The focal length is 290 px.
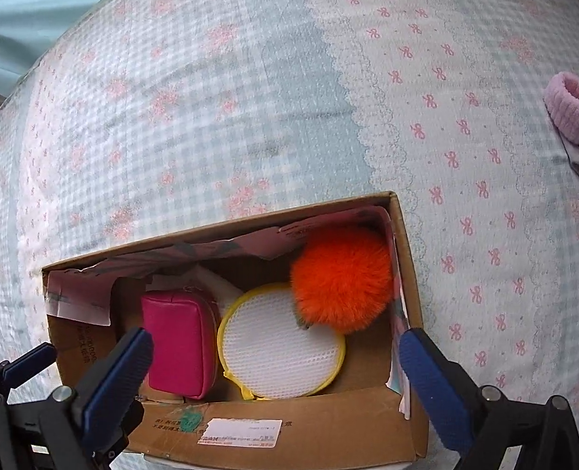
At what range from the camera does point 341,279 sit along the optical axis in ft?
0.565

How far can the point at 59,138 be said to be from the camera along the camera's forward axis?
353 mm

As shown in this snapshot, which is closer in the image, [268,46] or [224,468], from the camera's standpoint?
[224,468]

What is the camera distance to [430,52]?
0.231 meters

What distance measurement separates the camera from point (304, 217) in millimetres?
162

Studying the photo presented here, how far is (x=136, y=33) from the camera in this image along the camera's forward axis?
1.067ft

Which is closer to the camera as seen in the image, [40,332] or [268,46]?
[268,46]

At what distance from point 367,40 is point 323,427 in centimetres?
35.8

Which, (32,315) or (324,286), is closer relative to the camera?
(324,286)

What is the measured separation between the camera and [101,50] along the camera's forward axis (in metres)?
0.345

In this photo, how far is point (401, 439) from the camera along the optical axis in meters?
0.146

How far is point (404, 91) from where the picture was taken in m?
0.239

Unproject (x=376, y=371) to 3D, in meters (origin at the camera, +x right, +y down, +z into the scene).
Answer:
(0.077, 0.117, 0.224)

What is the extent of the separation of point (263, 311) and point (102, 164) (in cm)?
28.8

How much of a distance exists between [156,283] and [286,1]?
0.364 metres

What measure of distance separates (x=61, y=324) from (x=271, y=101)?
1.018ft

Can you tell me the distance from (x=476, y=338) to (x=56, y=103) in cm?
70.5

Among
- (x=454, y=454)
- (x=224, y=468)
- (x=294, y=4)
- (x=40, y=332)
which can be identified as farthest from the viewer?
(x=40, y=332)

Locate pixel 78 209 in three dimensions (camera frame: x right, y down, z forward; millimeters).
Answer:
(-289, -39, 324)

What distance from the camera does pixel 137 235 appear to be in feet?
0.974

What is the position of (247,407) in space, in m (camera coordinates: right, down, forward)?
(-0.036, 0.153, 0.224)

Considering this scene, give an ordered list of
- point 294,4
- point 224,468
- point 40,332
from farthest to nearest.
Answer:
point 40,332
point 294,4
point 224,468

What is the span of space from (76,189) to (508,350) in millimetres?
553
